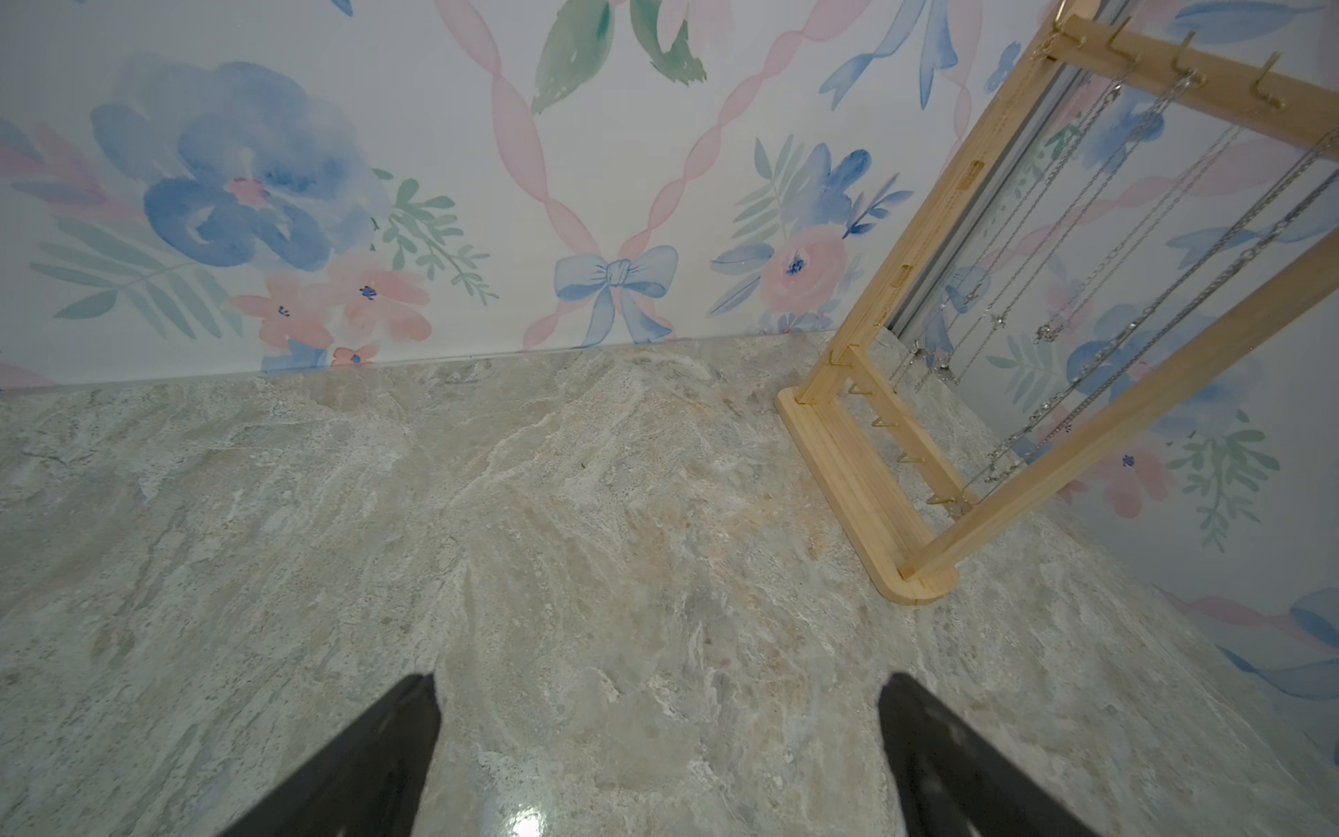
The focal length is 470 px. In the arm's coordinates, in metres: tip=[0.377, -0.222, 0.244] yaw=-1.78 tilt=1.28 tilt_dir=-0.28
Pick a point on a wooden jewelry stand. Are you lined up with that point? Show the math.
Wooden jewelry stand: pixel (909, 556)
Going straight down, the gripper lands: below the picture
Offset right in the picture ≈ 0.287 m
Offset up in the picture ≈ 0.199 m
Picture right, in the arm's axes = (cos(yaw), sin(yaw)) = (cos(-1.78), sin(-1.78)) = (-0.208, -0.978)
Picture up, in the arm's axes = (-sin(yaw), cos(yaw)) = (0.978, -0.208)
Move = offset right × picture right + offset up × picture up = 0.287 × (-0.208, -0.978) + 0.199 × (0.978, -0.208) = (0.135, -0.322) m
Target = tip + move = (0.377, -0.222) + (0.135, -0.322) = (0.512, -0.544) m
Distance to move = √(0.135² + (-0.322)²) = 0.349 m
Lined up (within 0.02 m)? 0.349 ≥ 0.02, so no
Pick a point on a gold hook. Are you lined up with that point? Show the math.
Gold hook: pixel (1183, 71)
Going straight down, the gripper lands: below the picture
Offset right in the picture ≈ 0.260 m
Offset up in the picture ≈ 0.268 m
Picture right, in the arm's axes = (cos(yaw), sin(yaw)) = (cos(-1.78), sin(-1.78)) = (-0.208, -0.978)
Picture up, in the arm's axes = (-sin(yaw), cos(yaw)) = (0.978, -0.208)
Move = offset right × picture right + offset up × picture up = 0.260 × (-0.208, -0.978) + 0.268 × (0.978, -0.208) = (0.208, -0.310) m
Target = tip + move = (0.377, -0.222) + (0.208, -0.310) = (0.585, -0.532) m
Distance to move = √(0.208² + (-0.310)²) = 0.373 m
Lined up (within 0.02 m)? 0.373 ≥ 0.02, so no
